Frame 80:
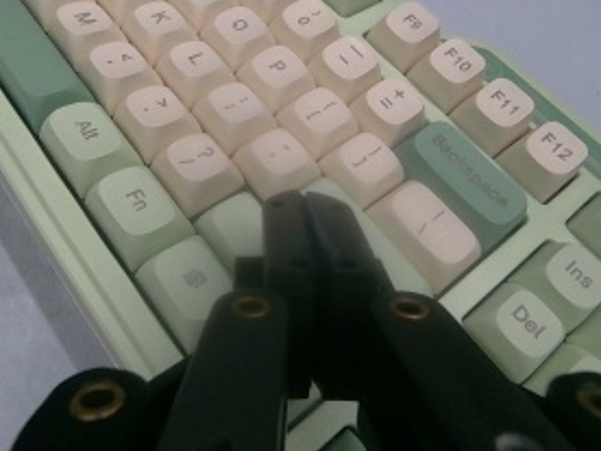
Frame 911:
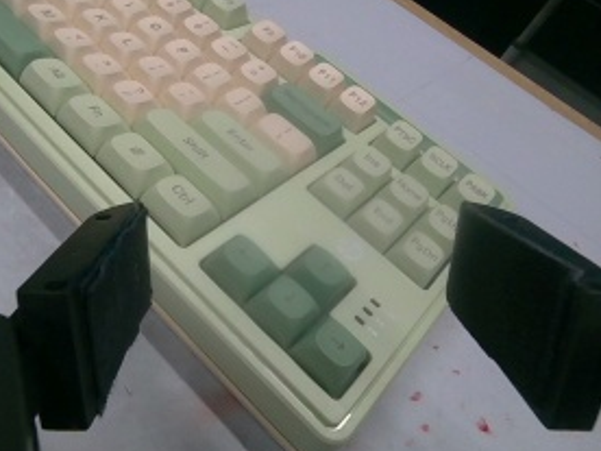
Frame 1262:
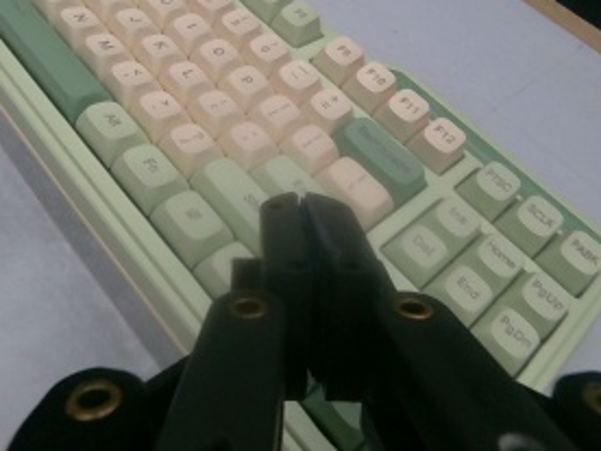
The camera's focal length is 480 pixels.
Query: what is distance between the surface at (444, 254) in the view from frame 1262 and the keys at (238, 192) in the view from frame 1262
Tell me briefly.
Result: About 3 in.
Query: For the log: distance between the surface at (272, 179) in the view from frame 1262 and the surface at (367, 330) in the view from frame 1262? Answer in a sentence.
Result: I'd say 4 in.
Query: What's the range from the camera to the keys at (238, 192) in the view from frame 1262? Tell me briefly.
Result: Roughly 6 in.
